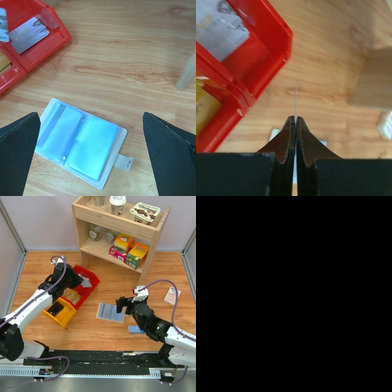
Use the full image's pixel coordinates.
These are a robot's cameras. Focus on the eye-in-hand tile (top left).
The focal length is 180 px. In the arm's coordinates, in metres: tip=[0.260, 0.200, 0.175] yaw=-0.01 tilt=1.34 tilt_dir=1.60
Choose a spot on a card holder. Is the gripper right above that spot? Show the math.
Card holder: pixel (91, 149)
Spot straight below the gripper: (106, 149)
Gap right in the image ≈ -0.024 m
Gap up in the image ≈ 0.002 m
Image right, in the arm's axes = (cos(yaw), sin(yaw)) = (cos(-0.01), sin(-0.01)) = (1.000, -0.010)
Image up, in the arm's axes = (-sin(yaw), cos(yaw)) = (0.010, 1.000)
Move = gap right × image right + gap up × image up = -0.024 × (1.000, -0.010) + 0.002 × (0.010, 1.000) = (-0.024, 0.002) m
Target = tip + move = (0.260, 0.200) + (-0.024, 0.002) = (0.236, 0.202) m
Length of the move = √((-0.024)² + 0.002²) = 0.024 m
Lined up (within 0.02 m)? 0.024 ≥ 0.02, so no
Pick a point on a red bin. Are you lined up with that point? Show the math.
Red bin: pixel (38, 54)
Spot straight below the gripper: (106, 149)
Gap right in the image ≈ -0.129 m
Gap up in the image ≈ 0.190 m
Image right, in the arm's axes = (cos(yaw), sin(yaw)) = (cos(-0.01), sin(-0.01)) = (1.000, -0.010)
Image up, in the arm's axes = (-sin(yaw), cos(yaw)) = (0.010, 1.000)
Move = gap right × image right + gap up × image up = -0.129 × (1.000, -0.010) + 0.190 × (0.010, 1.000) = (-0.127, 0.191) m
Target = tip + move = (0.260, 0.200) + (-0.127, 0.191) = (0.133, 0.391) m
Length of the move = √((-0.127)² + 0.191²) = 0.229 m
Lined up (within 0.02 m)? 0.229 ≥ 0.02, so no
